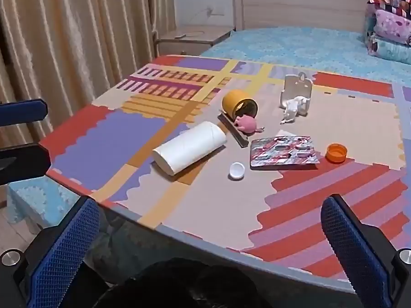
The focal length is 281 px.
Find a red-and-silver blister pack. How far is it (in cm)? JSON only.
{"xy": [283, 153], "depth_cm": 38.0}
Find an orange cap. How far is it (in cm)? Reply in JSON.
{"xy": [336, 153], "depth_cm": 37.8}
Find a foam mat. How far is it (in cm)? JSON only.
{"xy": [306, 192], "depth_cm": 33.0}
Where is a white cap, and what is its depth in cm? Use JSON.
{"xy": [237, 170], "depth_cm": 36.3}
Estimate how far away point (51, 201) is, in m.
0.705
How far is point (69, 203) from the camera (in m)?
0.692
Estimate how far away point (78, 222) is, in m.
0.095
